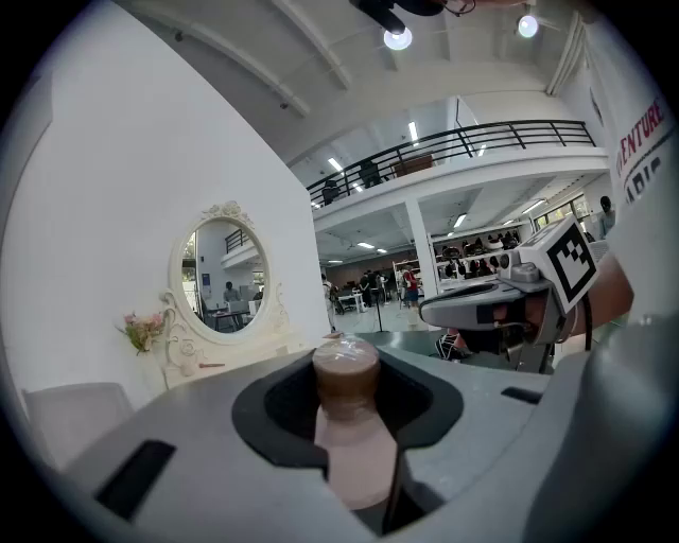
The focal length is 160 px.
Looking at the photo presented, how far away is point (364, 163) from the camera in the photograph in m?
3.429

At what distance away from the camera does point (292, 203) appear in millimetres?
1240

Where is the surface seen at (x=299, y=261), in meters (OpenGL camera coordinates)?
(-0.312, 0.068, -1.201)

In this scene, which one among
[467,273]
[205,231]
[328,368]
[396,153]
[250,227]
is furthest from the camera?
[396,153]

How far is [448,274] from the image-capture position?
9.322ft

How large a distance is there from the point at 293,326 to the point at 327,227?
9.661 ft

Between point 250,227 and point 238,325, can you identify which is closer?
point 238,325

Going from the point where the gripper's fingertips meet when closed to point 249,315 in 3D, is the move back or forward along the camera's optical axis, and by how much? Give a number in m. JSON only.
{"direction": "forward", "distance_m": 0.686}

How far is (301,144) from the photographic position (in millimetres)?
3728

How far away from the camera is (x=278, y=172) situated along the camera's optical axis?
113.1 cm

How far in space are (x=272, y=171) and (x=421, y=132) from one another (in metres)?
4.551

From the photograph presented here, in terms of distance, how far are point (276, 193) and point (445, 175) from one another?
2.902 meters

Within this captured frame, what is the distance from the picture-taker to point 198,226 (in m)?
0.576

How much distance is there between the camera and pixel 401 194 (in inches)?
108.98

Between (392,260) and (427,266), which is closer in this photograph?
(427,266)

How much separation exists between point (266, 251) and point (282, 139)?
4.411m

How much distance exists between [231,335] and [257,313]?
0.659 ft

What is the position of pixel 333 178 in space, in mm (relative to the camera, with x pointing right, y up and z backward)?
(-182, 2422, -3893)

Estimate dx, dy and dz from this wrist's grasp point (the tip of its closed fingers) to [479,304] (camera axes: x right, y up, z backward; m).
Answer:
(0.118, 0.022, -0.008)

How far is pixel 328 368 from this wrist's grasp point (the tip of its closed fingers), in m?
0.044

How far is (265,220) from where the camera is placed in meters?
0.948

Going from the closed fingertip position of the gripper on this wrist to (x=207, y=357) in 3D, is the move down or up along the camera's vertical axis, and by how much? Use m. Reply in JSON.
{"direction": "down", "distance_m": 0.326}

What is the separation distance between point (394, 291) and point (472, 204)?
343.2 centimetres

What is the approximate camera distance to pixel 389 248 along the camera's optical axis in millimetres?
5192

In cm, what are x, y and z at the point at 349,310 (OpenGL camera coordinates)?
(29.0, -129.1, -507.0)

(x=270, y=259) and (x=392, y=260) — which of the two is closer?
(x=270, y=259)

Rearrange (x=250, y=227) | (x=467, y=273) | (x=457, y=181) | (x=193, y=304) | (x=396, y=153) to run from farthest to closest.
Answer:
(x=396, y=153) → (x=467, y=273) → (x=457, y=181) → (x=250, y=227) → (x=193, y=304)
